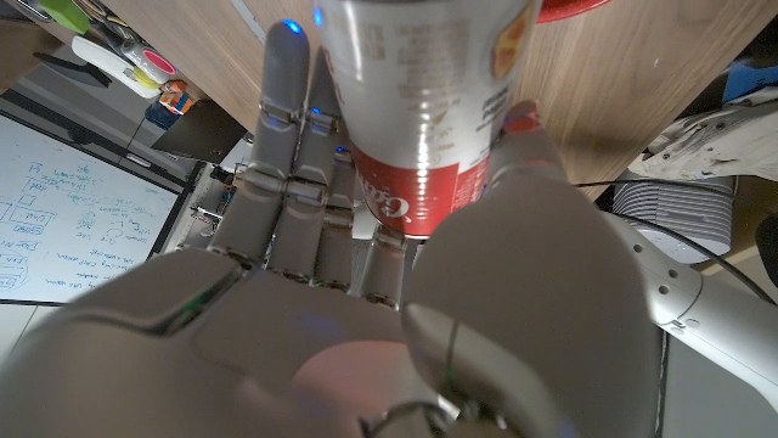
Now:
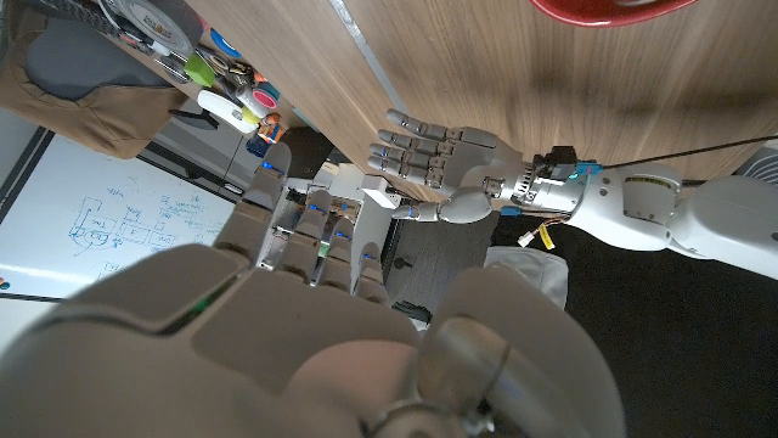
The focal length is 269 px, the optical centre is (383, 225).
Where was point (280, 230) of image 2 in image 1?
[201, 212]
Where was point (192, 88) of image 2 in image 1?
[62, 31]
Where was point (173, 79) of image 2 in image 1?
[30, 15]
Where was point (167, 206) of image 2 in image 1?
[39, 175]
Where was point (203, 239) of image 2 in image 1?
[96, 218]
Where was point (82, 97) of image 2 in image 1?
out of view
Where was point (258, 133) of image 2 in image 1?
[160, 100]
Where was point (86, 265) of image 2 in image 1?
out of view
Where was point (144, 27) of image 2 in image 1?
out of view
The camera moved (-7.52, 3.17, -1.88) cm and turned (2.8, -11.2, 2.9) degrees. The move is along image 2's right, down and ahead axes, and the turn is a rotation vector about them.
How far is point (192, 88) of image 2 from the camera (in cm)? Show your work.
Same point in image 1: (62, 31)
Lens distortion: small, but non-square pixels can throw off triangulation
Depth ≈ 98.2 cm
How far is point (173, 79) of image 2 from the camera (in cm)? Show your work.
Same point in image 1: (30, 15)
Lens distortion: small, but non-square pixels can throw off triangulation
Depth ≈ 95.2 cm
